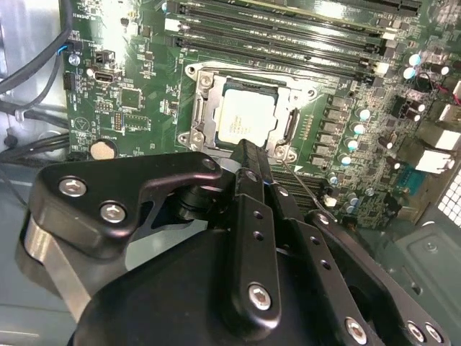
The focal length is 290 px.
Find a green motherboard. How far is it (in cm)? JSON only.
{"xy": [328, 83], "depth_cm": 22.2}
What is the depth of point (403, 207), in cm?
24.7
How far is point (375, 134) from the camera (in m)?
0.242
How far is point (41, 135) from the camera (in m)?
0.260
